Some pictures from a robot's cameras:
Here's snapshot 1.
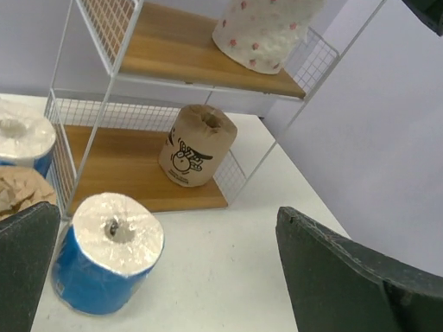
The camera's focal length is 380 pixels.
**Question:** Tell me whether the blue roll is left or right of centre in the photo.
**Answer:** left

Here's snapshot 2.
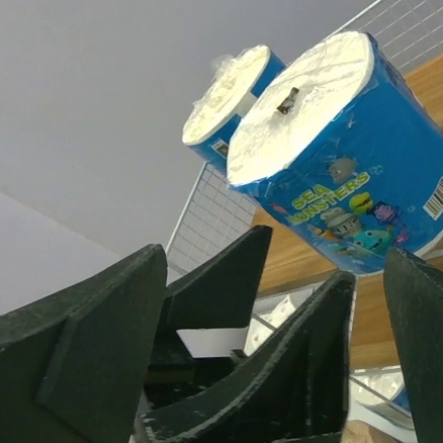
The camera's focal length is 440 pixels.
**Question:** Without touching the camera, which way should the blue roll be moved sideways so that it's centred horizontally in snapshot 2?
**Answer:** left

